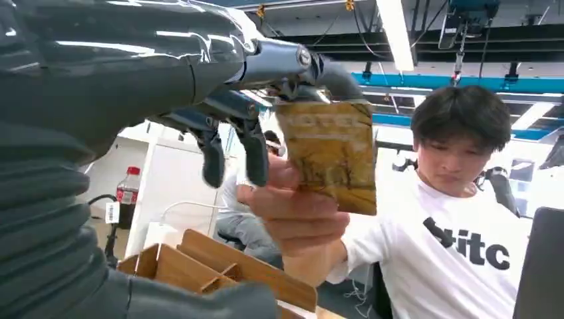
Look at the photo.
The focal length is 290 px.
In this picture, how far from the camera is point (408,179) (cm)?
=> 76.9
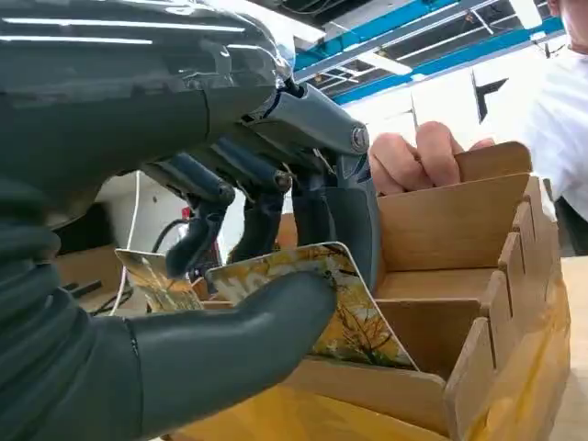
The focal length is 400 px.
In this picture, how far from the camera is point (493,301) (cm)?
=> 12.6
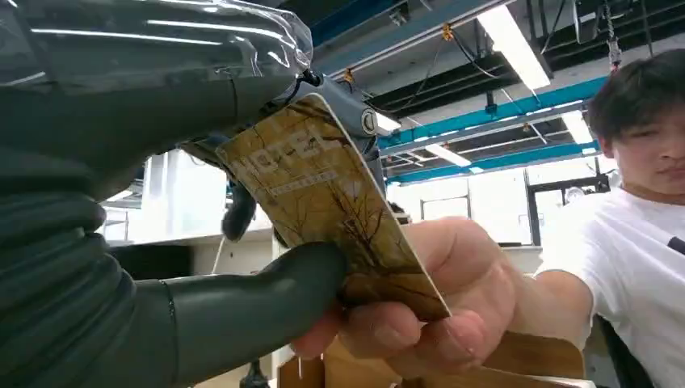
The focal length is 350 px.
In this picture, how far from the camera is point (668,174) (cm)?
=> 57.2
